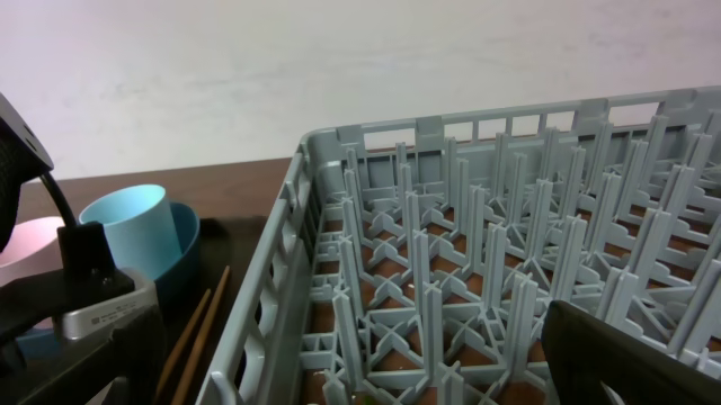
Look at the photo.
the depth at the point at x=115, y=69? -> 0.561 m
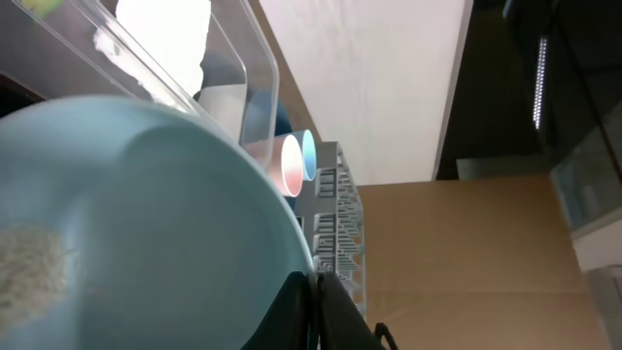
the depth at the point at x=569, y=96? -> 1.911 m
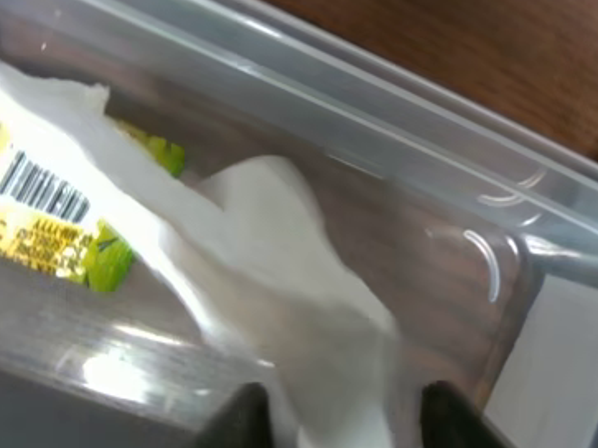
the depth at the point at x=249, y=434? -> 0.075 m
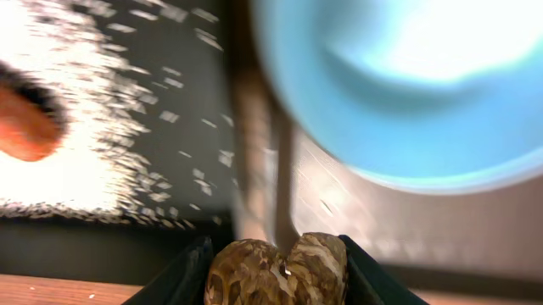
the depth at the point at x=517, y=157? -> 0.143 m
